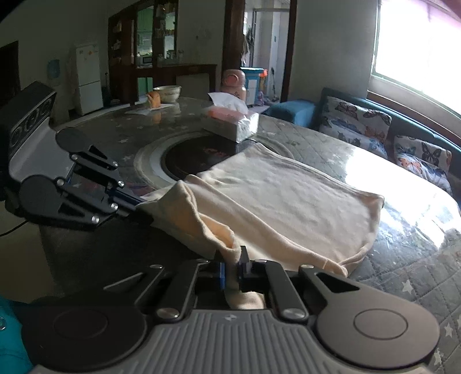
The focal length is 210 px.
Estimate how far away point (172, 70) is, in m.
2.210
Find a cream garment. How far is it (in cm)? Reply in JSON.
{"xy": [261, 200], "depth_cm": 30.0}
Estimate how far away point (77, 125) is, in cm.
59.2
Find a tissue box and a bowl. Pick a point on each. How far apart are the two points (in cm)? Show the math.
Tissue box: pixel (234, 125), depth ≈ 44.9 cm
Bowl: pixel (168, 94), depth ≈ 76.8 cm
Offset across the image ≈ 37.1 cm
Depth offset = 76.8 - 44.9 = 31.9 cm
Total distance = √(offset across the image² + depth offset²) = √(37.1² + 31.9²) = 48.9 cm
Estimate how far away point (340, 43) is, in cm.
135.4
